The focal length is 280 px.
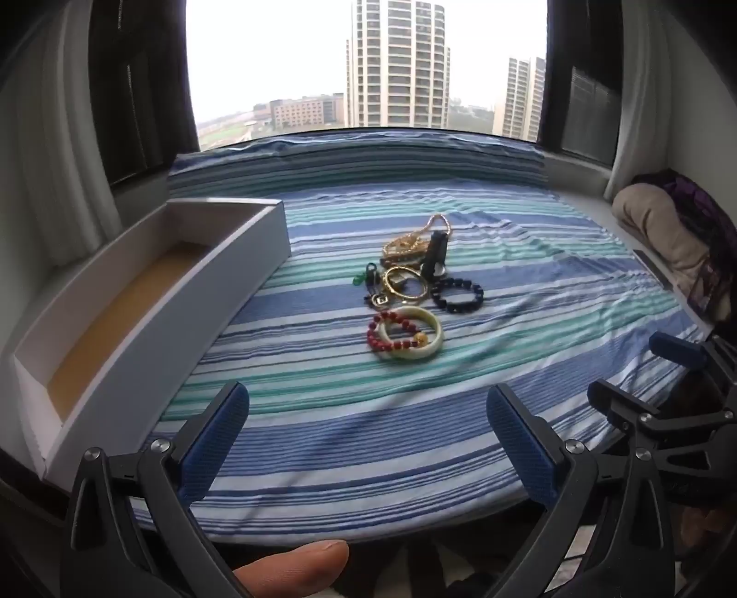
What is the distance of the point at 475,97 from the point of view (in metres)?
0.746

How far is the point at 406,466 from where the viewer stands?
22.3 centimetres

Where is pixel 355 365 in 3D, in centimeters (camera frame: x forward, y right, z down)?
(30.6, -1.1, 6.8)

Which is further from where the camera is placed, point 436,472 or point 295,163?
point 295,163

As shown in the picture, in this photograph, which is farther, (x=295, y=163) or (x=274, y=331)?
(x=295, y=163)

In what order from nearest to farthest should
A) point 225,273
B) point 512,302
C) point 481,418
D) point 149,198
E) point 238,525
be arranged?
point 238,525, point 481,418, point 225,273, point 512,302, point 149,198

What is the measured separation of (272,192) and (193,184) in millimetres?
238

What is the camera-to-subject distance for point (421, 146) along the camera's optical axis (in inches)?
27.21

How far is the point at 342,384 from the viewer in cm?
28.9

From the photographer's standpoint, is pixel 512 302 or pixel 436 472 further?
pixel 512 302

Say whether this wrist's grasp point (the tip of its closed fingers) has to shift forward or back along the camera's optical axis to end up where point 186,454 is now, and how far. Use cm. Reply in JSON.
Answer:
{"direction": "back", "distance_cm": 6.8}

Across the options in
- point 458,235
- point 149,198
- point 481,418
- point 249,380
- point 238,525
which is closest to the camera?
point 238,525

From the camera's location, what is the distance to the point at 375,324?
339mm

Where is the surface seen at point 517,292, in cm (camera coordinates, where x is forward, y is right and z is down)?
(39.1, 23.2, -1.8)

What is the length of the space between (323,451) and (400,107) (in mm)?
945

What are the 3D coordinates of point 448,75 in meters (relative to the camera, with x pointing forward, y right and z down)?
(0.692, 0.275, -0.765)

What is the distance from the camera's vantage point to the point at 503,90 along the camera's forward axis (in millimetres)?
727

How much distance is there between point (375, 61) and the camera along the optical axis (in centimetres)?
65.0

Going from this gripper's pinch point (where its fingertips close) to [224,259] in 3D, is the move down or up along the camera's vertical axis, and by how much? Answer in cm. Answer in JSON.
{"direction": "up", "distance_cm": 8.9}

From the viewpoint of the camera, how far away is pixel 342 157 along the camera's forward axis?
676mm

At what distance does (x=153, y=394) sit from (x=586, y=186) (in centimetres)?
140.4

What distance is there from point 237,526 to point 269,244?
1.194 ft

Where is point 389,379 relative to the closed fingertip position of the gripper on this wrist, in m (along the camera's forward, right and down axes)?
(0.161, 0.025, 0.045)

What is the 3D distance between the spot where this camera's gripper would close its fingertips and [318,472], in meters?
0.151

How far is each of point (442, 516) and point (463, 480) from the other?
1.54 inches

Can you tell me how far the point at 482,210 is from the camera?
597 mm

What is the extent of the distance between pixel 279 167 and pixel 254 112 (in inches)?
10.81
